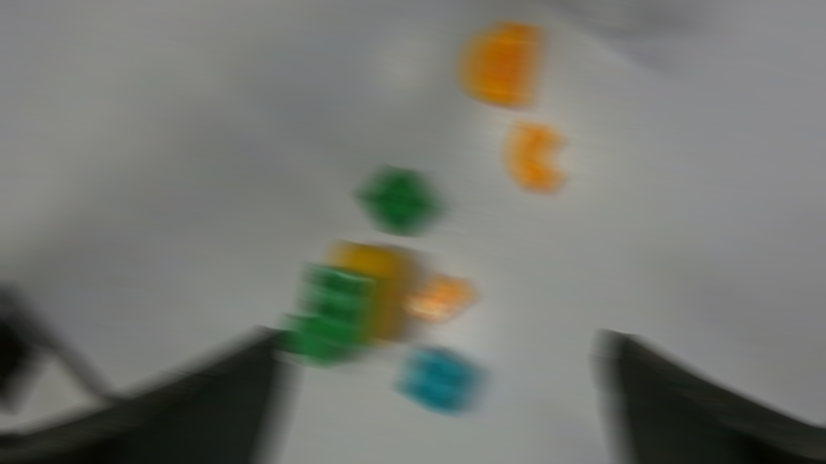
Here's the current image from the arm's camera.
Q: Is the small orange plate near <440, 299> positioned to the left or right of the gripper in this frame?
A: Hmm, left.
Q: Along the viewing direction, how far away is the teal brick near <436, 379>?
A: Somewhere near 346 millimeters.
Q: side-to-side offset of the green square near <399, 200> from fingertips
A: Approximately 37 millimeters left.
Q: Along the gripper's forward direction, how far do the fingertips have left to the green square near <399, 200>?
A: Approx. 178 millimeters.
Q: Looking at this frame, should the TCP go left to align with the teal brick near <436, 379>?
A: yep
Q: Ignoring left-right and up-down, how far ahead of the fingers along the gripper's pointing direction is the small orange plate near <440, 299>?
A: Something like 134 millimeters.
